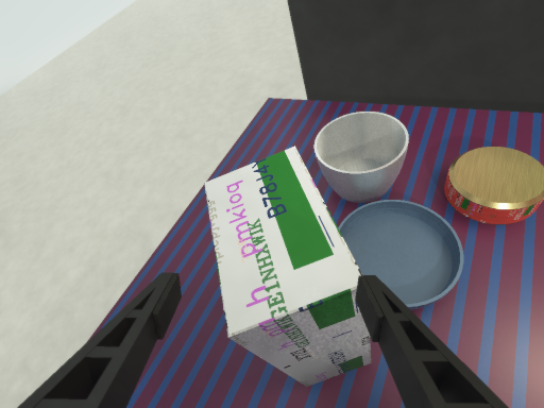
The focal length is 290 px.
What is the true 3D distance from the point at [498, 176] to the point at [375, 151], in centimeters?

13.4

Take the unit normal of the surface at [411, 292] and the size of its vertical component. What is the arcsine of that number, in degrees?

90

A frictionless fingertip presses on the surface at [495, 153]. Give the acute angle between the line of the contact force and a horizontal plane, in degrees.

90

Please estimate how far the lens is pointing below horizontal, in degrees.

49

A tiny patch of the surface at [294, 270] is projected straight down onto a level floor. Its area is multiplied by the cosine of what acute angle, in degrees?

0

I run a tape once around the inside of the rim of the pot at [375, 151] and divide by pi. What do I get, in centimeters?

9.6

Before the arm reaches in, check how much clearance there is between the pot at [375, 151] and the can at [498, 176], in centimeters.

4.7

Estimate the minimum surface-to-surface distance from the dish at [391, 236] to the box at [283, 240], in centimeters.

0.7

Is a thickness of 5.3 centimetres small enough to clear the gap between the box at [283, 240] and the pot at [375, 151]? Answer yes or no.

Yes.

